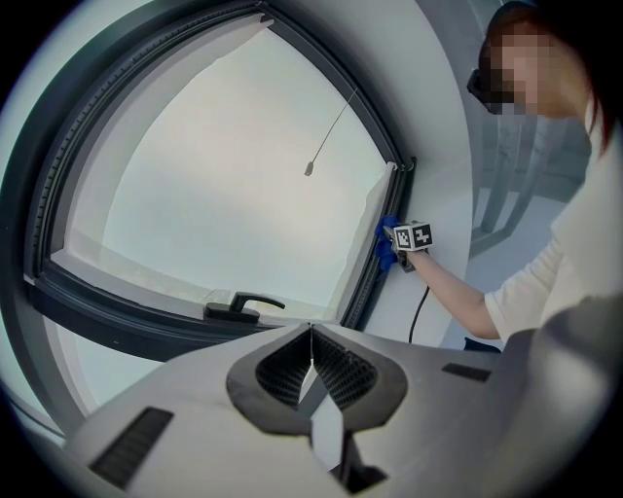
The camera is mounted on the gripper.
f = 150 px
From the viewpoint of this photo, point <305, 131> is 12.5 in away.
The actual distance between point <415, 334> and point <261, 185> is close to 23.8 in.
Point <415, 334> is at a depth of 14.7 in.
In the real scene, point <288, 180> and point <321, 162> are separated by 4.8 in, point to point.
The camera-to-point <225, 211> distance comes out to 10.2 in.
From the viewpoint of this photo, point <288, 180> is 12.8 in away.
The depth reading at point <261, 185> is 11.4 in.
